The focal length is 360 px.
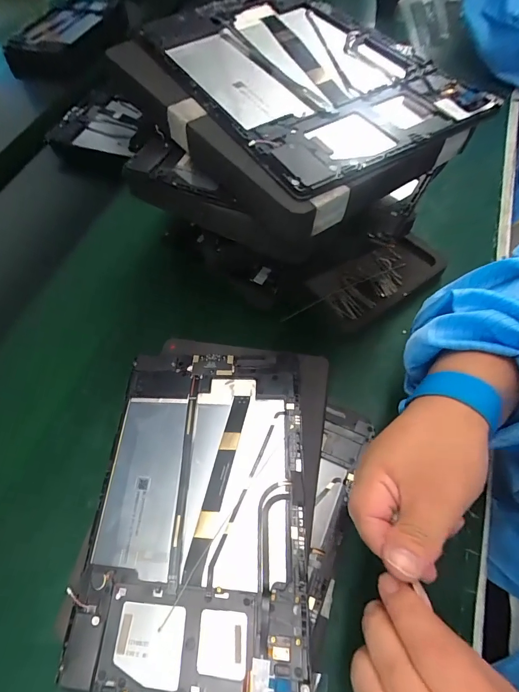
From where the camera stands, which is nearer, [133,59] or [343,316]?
[133,59]

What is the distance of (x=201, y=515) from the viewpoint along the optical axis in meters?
0.248

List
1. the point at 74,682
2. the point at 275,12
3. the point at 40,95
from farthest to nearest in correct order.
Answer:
1. the point at 40,95
2. the point at 275,12
3. the point at 74,682

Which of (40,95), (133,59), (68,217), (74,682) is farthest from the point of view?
(40,95)

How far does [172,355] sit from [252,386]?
0.266 ft

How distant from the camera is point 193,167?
0.900ft

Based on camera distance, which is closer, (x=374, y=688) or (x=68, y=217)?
(x=374, y=688)

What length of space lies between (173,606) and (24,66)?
3.231 feet

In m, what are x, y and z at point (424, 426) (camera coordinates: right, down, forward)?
(0.095, 0.049, 0.224)

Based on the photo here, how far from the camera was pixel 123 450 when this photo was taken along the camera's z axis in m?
0.277

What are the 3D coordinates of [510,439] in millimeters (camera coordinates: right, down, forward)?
(163, 64, 258)

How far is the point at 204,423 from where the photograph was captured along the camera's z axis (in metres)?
0.292

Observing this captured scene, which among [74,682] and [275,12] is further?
[275,12]

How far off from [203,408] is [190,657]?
167mm

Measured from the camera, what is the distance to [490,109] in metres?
0.252

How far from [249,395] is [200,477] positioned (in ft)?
0.260

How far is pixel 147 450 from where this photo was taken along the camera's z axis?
27.7 cm

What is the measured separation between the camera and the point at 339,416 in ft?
1.055

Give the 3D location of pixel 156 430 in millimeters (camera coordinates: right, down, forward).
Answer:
(-87, 72, 289)

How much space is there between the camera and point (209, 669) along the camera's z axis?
19.7cm

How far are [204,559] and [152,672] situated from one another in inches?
2.65

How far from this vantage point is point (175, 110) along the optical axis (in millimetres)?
258

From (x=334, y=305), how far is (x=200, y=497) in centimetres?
24.0
